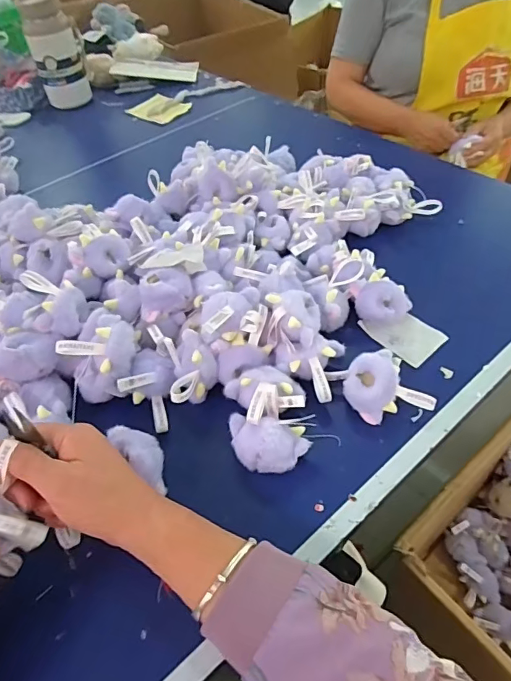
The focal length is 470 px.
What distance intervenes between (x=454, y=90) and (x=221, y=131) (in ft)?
1.508

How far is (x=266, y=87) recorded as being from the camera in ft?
4.800

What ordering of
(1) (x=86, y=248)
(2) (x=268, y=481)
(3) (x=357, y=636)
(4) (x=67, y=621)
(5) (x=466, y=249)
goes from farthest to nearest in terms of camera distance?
(5) (x=466, y=249) → (1) (x=86, y=248) → (2) (x=268, y=481) → (4) (x=67, y=621) → (3) (x=357, y=636)

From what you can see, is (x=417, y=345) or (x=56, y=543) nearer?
(x=56, y=543)

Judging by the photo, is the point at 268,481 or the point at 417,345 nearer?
the point at 268,481

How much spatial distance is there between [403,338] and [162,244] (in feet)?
0.988

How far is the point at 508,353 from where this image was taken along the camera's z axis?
1.667ft

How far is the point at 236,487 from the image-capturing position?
17.32 inches

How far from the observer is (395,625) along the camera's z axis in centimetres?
31.9

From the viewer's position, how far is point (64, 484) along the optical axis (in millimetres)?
334

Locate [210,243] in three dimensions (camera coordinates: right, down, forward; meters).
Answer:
(-0.053, -0.115, 0.558)

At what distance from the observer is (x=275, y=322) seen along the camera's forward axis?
1.589 ft

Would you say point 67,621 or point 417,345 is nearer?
point 67,621

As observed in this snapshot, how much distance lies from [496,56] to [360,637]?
1.018 m

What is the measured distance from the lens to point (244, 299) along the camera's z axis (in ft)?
1.612

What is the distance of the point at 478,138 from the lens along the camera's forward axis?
872mm

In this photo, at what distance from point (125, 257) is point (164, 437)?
23.0 centimetres

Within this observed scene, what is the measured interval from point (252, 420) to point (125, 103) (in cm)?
95.1

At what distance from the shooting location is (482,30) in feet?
2.801

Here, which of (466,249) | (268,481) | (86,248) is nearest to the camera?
(268,481)

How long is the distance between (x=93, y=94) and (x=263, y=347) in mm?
897

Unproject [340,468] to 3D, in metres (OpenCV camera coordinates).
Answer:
(0.078, 0.118, 0.438)

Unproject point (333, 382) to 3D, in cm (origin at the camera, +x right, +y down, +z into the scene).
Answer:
(8.0, 4.3, 48.6)
